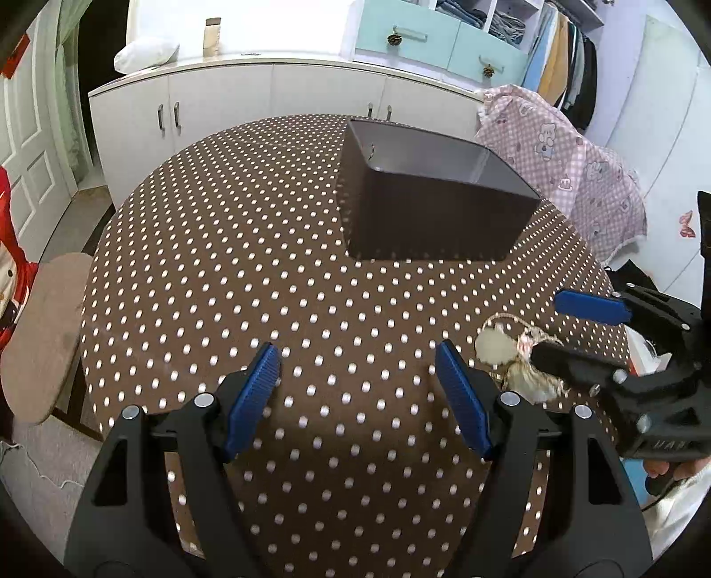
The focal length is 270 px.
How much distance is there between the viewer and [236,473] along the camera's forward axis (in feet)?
0.282

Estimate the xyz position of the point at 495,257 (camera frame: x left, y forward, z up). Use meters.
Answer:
(-0.116, 0.209, 0.015)

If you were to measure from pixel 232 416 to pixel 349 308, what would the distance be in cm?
9.7

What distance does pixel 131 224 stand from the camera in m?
0.165

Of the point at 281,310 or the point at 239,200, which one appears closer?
the point at 281,310

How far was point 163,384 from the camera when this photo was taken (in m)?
0.103

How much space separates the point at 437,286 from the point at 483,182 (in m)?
0.133

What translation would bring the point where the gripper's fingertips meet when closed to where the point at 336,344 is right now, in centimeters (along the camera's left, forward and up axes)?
(1.0, 0.9, -0.1)

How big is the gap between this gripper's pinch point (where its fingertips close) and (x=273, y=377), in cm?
4.3

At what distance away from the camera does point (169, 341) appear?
0.388 ft

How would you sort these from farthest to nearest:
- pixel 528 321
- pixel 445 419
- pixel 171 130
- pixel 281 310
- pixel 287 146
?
1. pixel 171 130
2. pixel 287 146
3. pixel 528 321
4. pixel 281 310
5. pixel 445 419

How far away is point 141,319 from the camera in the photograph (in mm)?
121

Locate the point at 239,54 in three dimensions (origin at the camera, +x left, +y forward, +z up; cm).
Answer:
(47.7, 76.9, 89.8)

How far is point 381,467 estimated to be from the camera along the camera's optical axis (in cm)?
10.0

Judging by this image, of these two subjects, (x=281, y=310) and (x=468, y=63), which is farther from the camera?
(x=468, y=63)

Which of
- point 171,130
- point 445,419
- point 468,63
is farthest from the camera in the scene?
point 468,63

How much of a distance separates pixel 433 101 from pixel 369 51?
0.300m

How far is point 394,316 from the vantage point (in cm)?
15.8

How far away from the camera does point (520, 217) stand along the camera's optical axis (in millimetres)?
178

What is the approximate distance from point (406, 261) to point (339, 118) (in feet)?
1.041

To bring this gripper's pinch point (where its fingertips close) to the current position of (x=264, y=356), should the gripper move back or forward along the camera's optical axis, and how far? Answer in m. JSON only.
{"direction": "back", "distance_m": 0.028}

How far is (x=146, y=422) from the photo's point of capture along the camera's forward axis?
5.6 cm

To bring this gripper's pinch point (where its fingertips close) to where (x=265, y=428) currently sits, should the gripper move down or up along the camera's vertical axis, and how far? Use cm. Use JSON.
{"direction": "down", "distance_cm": 3.3}

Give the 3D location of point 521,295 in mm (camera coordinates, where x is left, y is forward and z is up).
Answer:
(-132, 191, -16)

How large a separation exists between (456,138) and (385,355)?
0.198 metres

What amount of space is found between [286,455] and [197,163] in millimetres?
277

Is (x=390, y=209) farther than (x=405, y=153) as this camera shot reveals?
No
